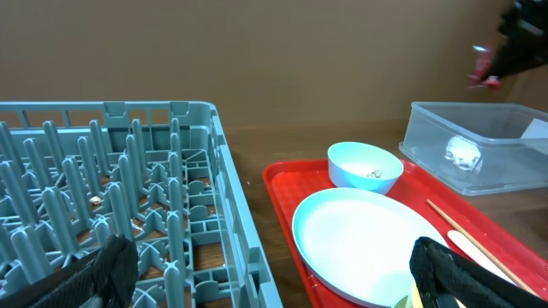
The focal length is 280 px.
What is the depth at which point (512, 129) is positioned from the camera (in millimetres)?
652

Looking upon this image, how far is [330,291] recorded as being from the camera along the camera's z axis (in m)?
0.282

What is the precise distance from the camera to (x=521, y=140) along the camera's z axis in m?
0.436

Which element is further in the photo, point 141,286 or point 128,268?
point 141,286

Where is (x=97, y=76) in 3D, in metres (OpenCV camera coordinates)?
(-0.329, -0.145, 0.510)

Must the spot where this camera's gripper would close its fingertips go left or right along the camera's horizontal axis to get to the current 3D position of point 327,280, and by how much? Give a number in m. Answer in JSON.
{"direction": "right", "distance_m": 0.054}

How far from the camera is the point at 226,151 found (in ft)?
1.027

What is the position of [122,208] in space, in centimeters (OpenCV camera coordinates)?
(-14.4, 5.1, 26.3)

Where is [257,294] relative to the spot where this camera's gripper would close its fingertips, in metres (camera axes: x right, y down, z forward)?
(-0.011, 0.064, 0.098)

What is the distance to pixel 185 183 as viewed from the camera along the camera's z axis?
394 mm

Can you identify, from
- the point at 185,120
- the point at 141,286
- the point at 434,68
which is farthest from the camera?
the point at 434,68

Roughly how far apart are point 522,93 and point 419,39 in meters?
0.422

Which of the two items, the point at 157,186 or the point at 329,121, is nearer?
the point at 157,186

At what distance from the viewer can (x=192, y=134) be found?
0.467 meters

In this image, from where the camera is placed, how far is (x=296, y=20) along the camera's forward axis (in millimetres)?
570

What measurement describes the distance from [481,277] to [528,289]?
13.81 inches

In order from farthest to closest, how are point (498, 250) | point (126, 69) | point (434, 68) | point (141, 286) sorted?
point (434, 68), point (126, 69), point (498, 250), point (141, 286)

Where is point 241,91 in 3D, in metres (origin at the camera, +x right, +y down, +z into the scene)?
(-0.073, -0.137, 0.607)

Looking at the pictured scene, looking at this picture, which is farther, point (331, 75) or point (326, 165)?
point (331, 75)

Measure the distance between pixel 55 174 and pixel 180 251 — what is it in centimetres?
26.7

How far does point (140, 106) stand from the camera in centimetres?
43.0

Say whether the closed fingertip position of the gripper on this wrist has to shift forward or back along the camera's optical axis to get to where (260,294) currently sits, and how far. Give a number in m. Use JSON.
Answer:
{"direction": "forward", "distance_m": 0.075}

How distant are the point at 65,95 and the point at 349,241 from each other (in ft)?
1.812

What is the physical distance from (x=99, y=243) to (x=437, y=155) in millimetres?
532

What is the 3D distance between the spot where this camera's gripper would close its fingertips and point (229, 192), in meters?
0.184

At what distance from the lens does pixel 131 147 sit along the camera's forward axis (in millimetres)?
346

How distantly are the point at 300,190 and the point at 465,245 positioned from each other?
0.745ft
